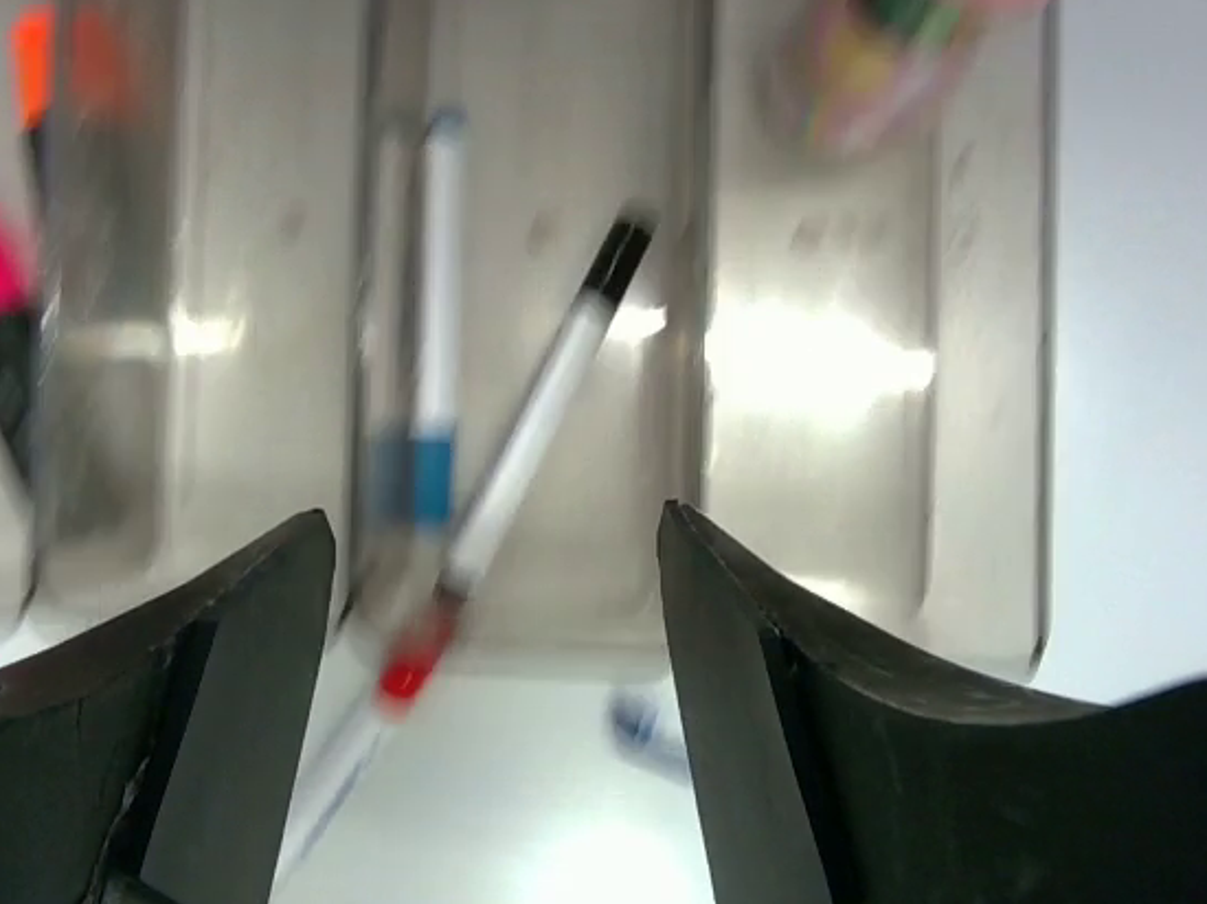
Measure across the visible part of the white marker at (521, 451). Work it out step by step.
True size ≈ 12.4 cm
Edges: (450, 595), (639, 218)
Apparent size = √((639 - 450)² + (595 - 218)²) = 422 px
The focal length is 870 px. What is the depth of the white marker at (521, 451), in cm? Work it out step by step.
Depth = focal length × true size / apparent size = 870 × 12.4 / 422 = 25.6 cm
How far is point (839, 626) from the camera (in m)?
0.09
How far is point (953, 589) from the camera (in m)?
0.25
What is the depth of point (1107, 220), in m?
0.25
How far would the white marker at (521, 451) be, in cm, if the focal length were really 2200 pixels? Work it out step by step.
Depth = focal length × true size / apparent size = 2200 × 12.4 / 422 = 64.6 cm
